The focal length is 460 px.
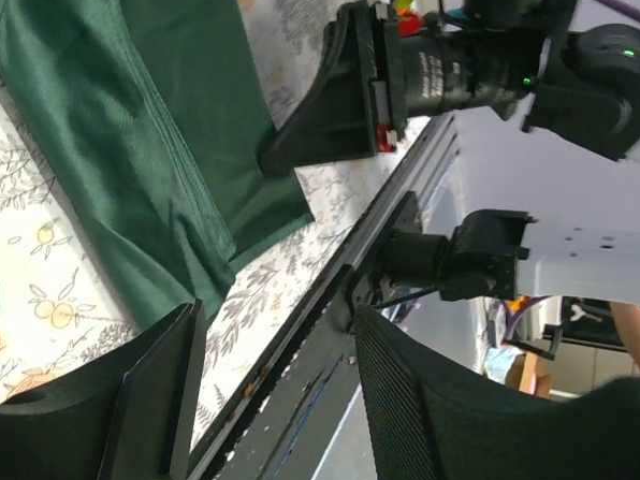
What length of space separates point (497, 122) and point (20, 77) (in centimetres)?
68.1

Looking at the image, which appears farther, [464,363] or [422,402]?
[464,363]

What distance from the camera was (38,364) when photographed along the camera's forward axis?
0.705 feet

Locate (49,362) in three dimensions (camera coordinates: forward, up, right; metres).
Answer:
(0.220, -0.062, -0.136)

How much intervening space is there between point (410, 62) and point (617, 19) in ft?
1.404

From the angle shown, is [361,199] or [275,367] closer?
[275,367]

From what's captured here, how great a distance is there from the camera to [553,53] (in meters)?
0.311

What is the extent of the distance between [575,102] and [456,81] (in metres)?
0.075

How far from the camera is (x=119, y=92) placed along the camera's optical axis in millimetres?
231

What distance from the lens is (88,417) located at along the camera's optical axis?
0.199 ft

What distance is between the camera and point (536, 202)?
0.778 meters

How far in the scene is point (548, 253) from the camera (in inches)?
16.95

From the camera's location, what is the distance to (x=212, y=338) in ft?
1.040

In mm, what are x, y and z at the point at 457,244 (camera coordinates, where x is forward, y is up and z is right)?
(477, -5, 138)

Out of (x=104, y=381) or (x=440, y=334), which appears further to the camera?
(x=440, y=334)

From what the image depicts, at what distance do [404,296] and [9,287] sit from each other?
1.387 ft

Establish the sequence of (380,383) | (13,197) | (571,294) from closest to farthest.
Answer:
(380,383) → (13,197) → (571,294)

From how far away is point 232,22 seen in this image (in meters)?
0.294

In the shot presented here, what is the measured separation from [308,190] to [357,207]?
9.3 cm

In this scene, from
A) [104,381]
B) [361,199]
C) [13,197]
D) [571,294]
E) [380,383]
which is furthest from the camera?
[361,199]

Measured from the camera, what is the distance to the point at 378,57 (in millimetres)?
311

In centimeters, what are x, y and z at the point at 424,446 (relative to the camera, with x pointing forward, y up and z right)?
(7.7, -3.4, 1.7)

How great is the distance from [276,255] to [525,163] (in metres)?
0.532
